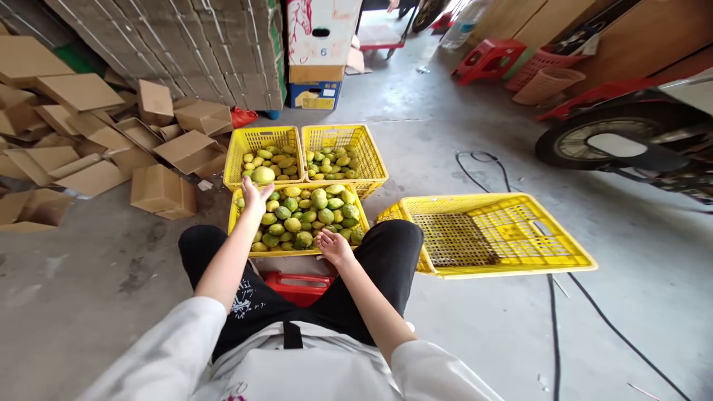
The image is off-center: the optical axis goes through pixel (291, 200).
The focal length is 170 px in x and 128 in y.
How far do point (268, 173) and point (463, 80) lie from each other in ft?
7.47

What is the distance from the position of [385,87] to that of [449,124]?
67.9 centimetres

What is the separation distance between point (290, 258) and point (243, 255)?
0.50 metres

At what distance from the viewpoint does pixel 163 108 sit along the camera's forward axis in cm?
93.2

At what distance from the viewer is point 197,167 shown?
985 mm

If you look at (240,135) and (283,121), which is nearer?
(240,135)

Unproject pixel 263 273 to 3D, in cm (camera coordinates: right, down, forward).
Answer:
(-12.9, 44.2, 79.4)

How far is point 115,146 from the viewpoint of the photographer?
105.4 centimetres

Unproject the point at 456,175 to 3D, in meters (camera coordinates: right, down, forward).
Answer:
(0.976, -0.202, 1.022)

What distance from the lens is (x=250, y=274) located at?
0.48 m

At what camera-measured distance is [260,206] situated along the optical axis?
0.40 m

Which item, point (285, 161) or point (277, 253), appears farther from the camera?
point (285, 161)

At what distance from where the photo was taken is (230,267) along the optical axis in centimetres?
31.6

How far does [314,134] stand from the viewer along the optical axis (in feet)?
3.20

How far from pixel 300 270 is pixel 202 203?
693 mm

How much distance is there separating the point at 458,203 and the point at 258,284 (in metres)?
0.88

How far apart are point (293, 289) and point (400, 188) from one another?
860 mm

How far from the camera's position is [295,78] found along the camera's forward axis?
1.08 metres

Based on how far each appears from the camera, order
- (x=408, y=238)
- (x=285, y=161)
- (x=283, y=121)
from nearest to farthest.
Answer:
(x=408, y=238), (x=285, y=161), (x=283, y=121)

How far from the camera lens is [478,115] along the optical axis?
1355 mm

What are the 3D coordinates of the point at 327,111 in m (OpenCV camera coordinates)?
(0.278, -0.918, 1.341)

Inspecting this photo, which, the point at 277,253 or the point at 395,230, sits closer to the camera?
the point at 395,230

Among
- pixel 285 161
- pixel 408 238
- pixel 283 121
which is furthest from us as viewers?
pixel 283 121
